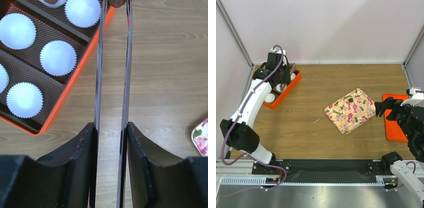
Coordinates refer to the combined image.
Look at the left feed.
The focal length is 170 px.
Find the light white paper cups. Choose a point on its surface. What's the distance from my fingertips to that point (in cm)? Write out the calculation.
Where the fingertips would meet: at (110, 125), depth ≈ 14.9 cm
Light white paper cups: at (58, 58), depth ≈ 33.5 cm
Ahead = object depth − fingertip depth = 33.5 − 14.9 = 18.6 cm
Right of the fingertips ≈ -10.6 cm
Down from the fingertips ≈ -11.1 cm
Straight-line distance = √(ahead² + right² + down²) = √(18.6² + (-10.6)² + (-11.1)²) = 24.1 cm
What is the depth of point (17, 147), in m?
0.373
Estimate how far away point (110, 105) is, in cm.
38.2
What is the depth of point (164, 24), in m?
0.380
